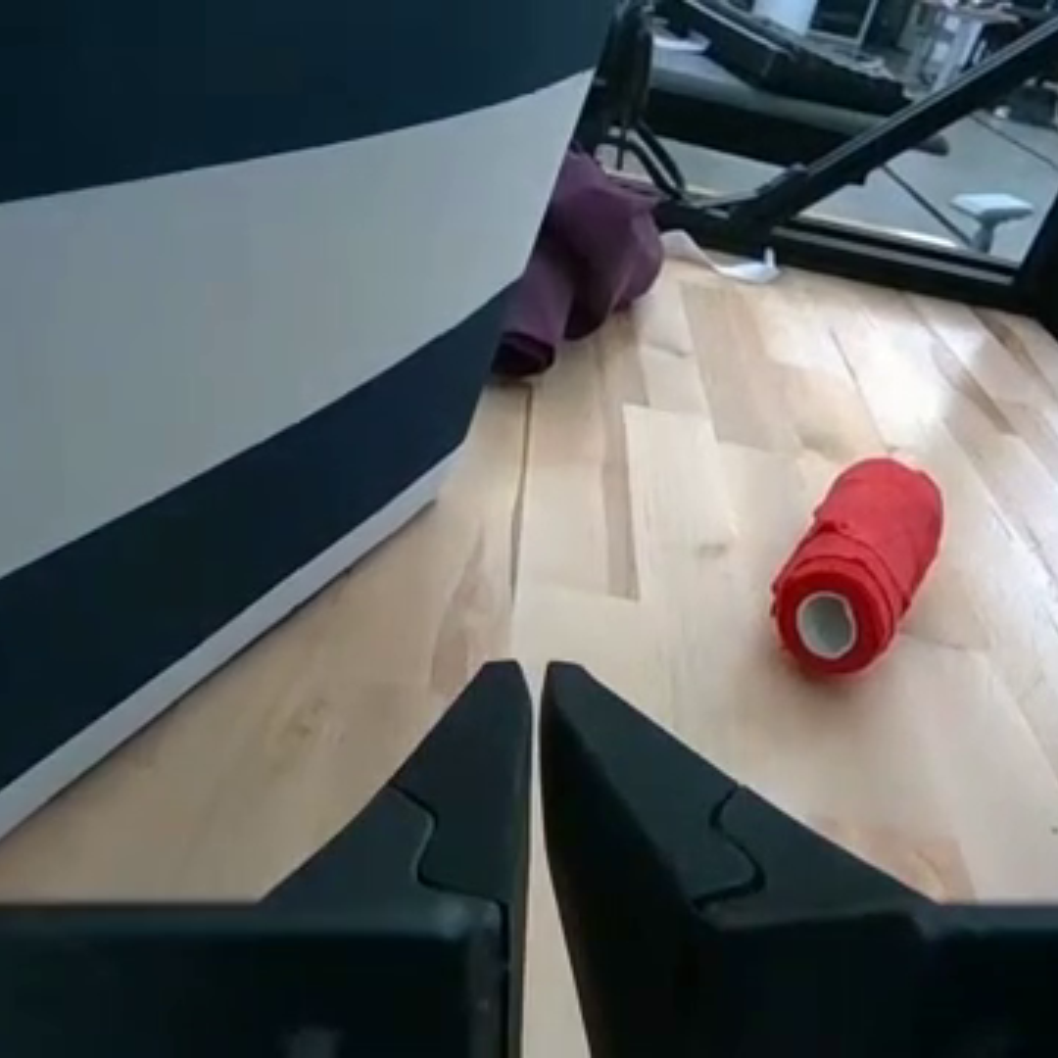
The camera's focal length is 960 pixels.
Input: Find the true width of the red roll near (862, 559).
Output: approx. 4.0 cm
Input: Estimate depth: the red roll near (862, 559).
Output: approx. 30.7 cm
